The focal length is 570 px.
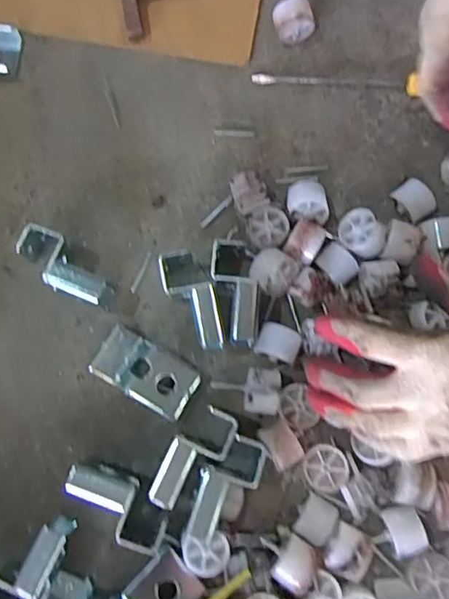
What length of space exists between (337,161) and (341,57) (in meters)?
0.10

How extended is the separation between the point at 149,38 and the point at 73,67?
76 millimetres

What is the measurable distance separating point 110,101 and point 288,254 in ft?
0.73

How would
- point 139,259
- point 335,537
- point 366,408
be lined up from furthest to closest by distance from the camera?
point 139,259
point 335,537
point 366,408

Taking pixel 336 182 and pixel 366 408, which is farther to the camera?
pixel 336 182

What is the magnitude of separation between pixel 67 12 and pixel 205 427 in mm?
407

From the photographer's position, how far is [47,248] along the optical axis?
48.4 cm

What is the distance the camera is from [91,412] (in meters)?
0.47

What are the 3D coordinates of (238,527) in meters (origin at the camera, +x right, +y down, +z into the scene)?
(0.010, 0.178, 0.452)

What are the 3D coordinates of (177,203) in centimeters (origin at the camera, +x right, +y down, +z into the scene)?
(-4.2, -8.6, 50.2)

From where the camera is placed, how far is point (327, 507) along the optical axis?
455 millimetres

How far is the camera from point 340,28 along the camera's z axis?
0.54 metres

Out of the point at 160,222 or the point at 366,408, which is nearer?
the point at 366,408

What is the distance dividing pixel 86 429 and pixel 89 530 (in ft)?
0.25

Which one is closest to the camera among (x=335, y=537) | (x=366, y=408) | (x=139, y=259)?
(x=366, y=408)

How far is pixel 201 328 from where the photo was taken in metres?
0.44

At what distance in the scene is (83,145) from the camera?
19.91 inches

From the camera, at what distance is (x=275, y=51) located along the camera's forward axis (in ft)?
1.74

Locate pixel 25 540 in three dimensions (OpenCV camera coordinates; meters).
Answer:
(-0.155, 0.187, 0.441)

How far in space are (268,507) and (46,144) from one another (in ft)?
1.21

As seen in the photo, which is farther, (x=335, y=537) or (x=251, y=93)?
(x=251, y=93)

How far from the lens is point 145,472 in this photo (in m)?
0.46

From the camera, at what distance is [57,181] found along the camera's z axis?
50.0 cm
